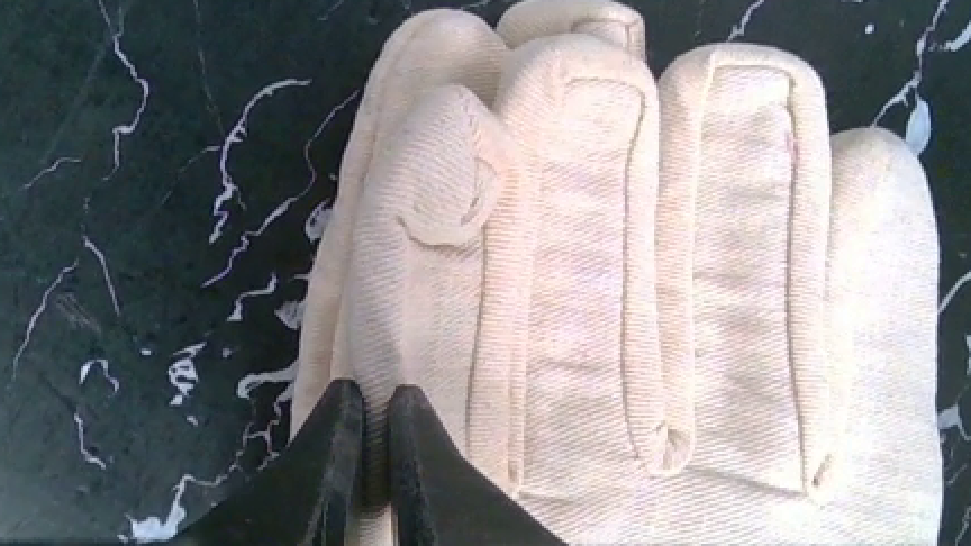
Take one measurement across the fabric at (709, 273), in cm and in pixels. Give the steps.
True size ≈ 13.3 cm
Edge pixels: (316, 270), (937, 275)
Apparent size = √((937 - 316)² + (275 - 270)²) = 621 px
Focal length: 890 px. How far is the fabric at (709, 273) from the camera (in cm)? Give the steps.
Distance = focal length × true size / apparent size = 890 × 13.3 / 621 = 19.1 cm
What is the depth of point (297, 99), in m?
0.19
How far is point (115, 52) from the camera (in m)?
0.18
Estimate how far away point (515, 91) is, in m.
0.17
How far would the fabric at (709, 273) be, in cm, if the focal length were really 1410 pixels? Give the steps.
Distance = focal length × true size / apparent size = 1410 × 13.3 / 621 = 30.2 cm
